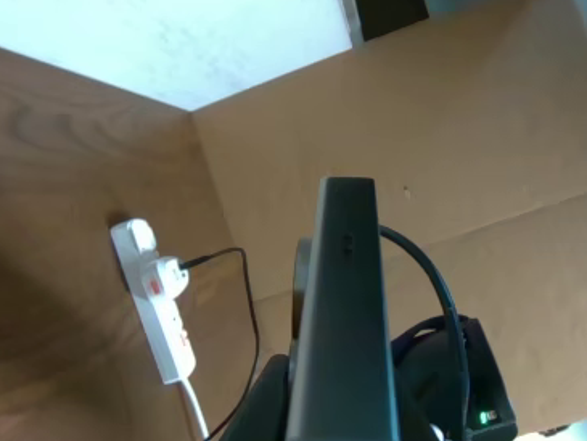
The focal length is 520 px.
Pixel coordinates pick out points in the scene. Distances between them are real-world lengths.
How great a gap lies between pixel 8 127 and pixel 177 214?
1.151 feet

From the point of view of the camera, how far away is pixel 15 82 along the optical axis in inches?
22.36

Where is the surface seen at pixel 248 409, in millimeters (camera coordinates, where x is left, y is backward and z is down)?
(6, -74, 26)

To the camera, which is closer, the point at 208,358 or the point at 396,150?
the point at 208,358

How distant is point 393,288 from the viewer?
100.4cm

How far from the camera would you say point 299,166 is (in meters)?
1.04

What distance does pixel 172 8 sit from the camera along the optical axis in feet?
1.97

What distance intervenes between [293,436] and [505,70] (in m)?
1.01

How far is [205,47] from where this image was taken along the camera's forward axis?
750 mm

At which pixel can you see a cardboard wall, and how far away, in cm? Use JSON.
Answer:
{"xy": [488, 150], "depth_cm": 95.5}

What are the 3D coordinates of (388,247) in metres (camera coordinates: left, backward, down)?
(-0.184, -1.003, 0.051)

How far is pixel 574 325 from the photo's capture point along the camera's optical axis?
0.94 m

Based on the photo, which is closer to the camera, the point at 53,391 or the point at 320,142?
the point at 53,391

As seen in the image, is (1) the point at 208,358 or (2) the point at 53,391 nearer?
(2) the point at 53,391

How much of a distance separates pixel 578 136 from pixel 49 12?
2.816 ft

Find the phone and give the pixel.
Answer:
(346, 330)

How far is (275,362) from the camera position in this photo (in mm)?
89

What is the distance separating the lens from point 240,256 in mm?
1081

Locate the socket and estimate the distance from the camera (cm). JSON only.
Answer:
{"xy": [160, 317], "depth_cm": 65.0}

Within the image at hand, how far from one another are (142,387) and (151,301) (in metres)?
0.10
